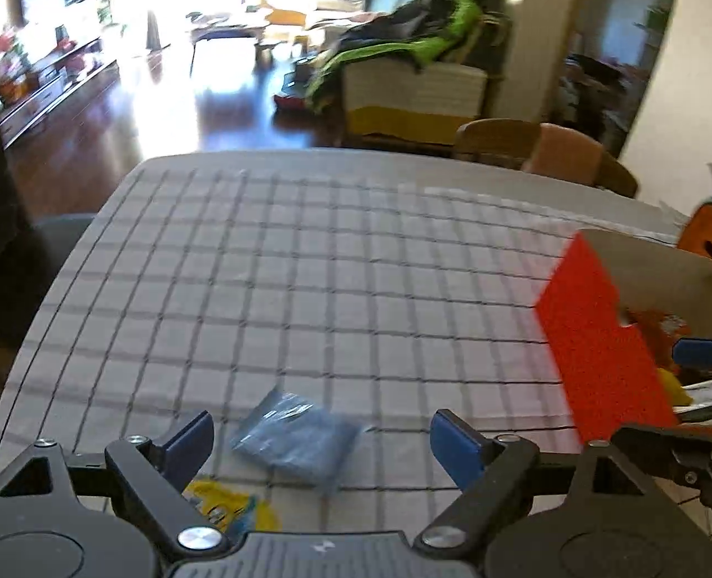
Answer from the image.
Input: How much distance lies between point (216, 132) and point (333, 293), point to point? (in m) Just the number.
Output: 2.3
Input: How much distance lies between point (147, 128) and point (180, 61), point to point? (in m) Just the number.
Output: 1.6
Input: How much distance lies between point (168, 98) and point (153, 67), point to point? (in m) Just the number.
Output: 1.0
Input: hey which is further back, point (216, 132) or point (153, 67)
Output: point (153, 67)
Input: Is point (180, 61) more remote from the camera than point (168, 98)? Reply YES or NO.
Output: YES
Input: Looking at this photo, what's the depth of point (357, 92)? (in m) Just the number.
Output: 1.8
Input: Need the closer of point (147, 128) and point (333, 293) to the camera.
Output: point (333, 293)
